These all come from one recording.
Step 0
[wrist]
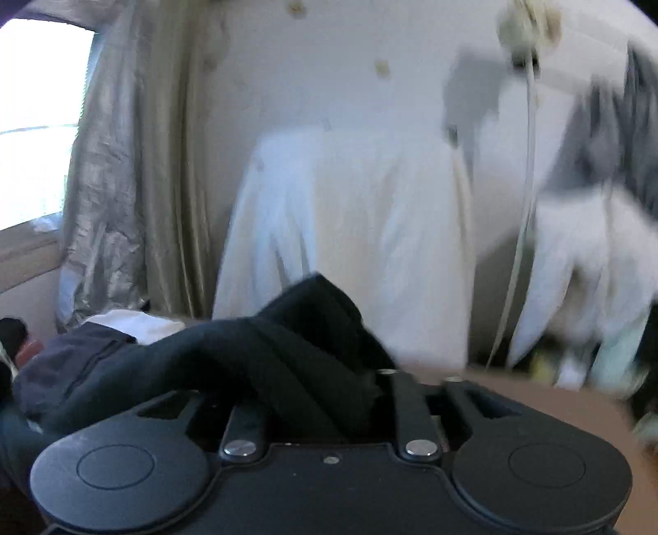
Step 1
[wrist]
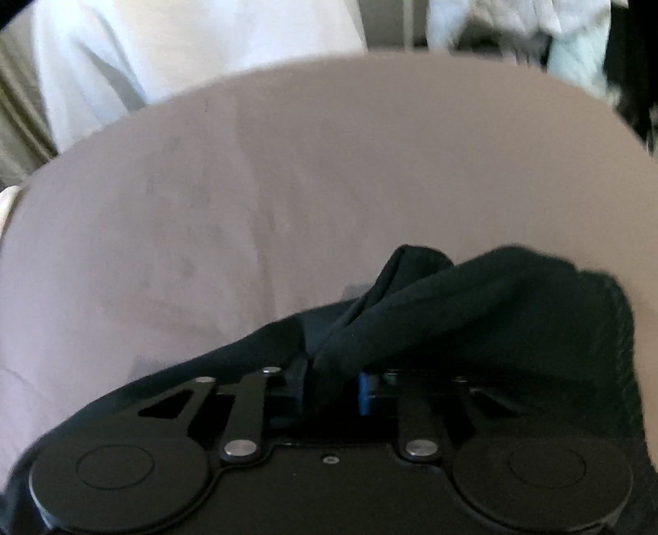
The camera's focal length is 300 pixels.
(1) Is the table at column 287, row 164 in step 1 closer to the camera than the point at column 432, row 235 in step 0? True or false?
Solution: true
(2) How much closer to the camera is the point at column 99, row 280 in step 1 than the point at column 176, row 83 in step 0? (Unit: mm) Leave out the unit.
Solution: 825
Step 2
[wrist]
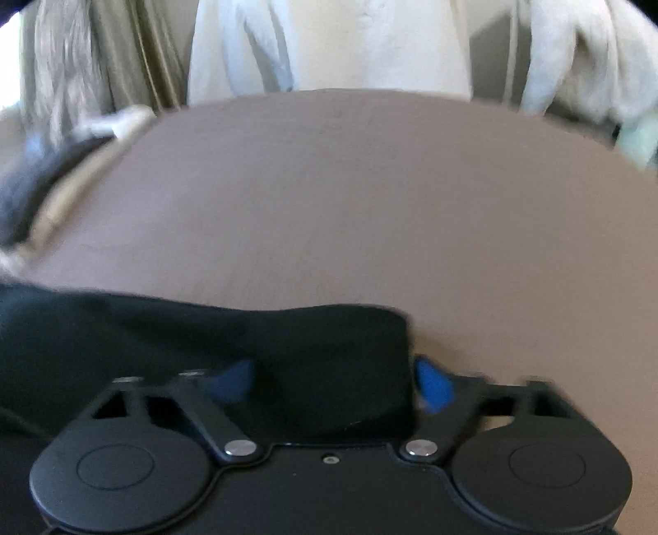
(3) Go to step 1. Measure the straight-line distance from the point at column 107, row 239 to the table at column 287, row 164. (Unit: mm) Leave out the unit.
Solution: 178
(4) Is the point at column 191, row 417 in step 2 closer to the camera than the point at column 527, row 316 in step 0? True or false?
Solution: true
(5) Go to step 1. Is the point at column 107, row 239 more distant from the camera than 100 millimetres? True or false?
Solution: true
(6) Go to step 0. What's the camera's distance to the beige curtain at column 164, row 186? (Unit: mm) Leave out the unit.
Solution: 1102
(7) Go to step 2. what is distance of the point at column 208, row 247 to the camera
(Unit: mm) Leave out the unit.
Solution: 263
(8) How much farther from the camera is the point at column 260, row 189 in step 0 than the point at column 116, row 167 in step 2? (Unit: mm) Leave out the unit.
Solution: 513
